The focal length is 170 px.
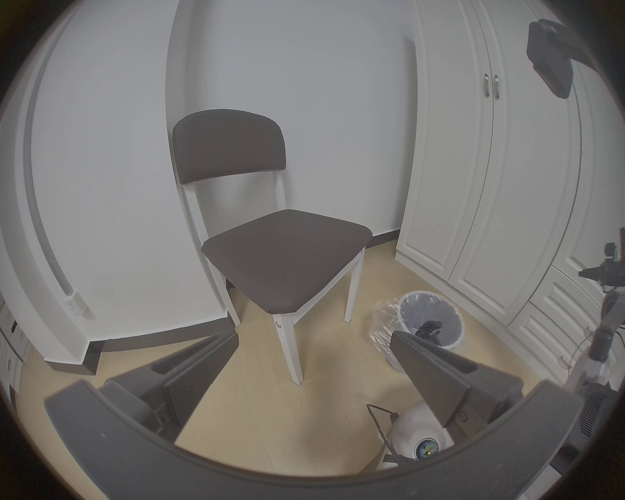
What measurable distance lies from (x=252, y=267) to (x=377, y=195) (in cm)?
100.0

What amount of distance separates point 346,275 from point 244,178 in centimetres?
75.3

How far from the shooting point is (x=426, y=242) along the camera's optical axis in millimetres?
842

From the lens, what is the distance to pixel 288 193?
0.799 metres

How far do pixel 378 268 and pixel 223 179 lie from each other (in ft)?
3.263

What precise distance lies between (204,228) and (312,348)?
22.64 inches

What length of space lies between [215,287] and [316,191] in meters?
0.659

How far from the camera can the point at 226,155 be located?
0.416 m

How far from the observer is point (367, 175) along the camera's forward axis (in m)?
0.937

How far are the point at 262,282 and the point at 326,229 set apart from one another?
260mm

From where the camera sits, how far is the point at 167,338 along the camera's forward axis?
528 mm

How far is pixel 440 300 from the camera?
0.481 m

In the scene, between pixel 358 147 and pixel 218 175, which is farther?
pixel 358 147

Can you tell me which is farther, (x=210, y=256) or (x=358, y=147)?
(x=358, y=147)

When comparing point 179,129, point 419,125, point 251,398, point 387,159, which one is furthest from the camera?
point 387,159

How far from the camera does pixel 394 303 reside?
1.642 ft

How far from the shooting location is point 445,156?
1.986ft

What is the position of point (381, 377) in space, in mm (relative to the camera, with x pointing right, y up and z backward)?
(245, -451, -484)

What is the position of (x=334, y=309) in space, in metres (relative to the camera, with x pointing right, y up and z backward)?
(0.105, -0.279, -0.770)

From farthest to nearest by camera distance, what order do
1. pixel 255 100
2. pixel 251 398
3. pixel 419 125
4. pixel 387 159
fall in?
pixel 387 159 → pixel 419 125 → pixel 255 100 → pixel 251 398

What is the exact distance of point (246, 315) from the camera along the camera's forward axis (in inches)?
28.89

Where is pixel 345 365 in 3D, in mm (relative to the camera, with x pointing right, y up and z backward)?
(124, -423, -535)

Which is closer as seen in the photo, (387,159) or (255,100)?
(255,100)
